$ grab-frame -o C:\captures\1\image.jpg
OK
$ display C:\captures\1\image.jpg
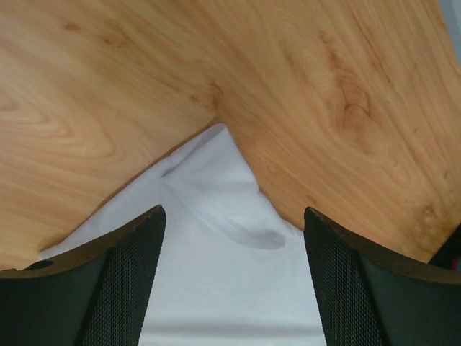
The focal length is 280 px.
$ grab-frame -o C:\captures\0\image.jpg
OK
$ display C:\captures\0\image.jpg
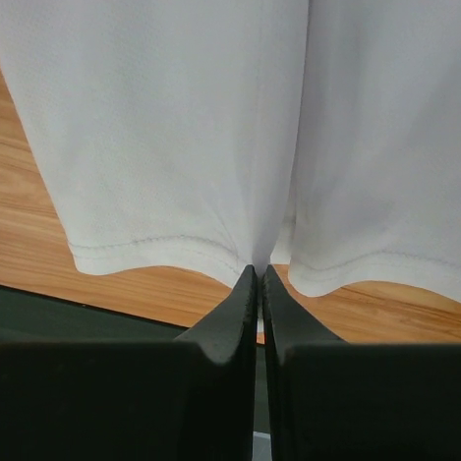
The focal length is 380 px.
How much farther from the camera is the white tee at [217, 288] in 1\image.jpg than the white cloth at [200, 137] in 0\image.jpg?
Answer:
189 millimeters.
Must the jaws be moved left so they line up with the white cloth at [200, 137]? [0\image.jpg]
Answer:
Yes.
